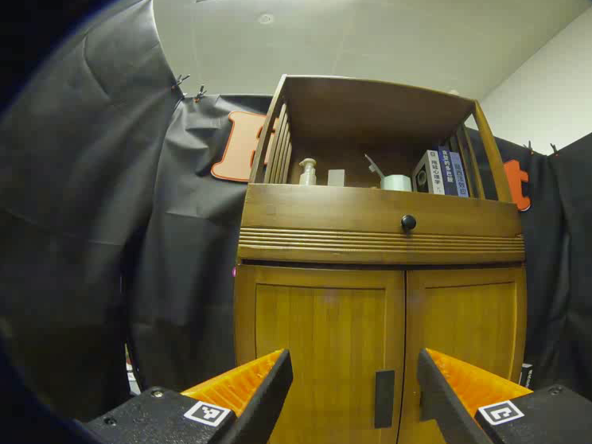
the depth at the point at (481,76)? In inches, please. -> about 52.8 in
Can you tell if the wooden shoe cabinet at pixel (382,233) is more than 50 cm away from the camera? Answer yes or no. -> no
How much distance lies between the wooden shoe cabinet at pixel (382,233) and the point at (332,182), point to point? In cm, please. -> about 33.5 cm
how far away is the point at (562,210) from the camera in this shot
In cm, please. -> about 70.9 cm
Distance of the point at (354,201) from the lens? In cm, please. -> about 41.1 cm
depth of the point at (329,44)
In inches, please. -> about 55.5 in
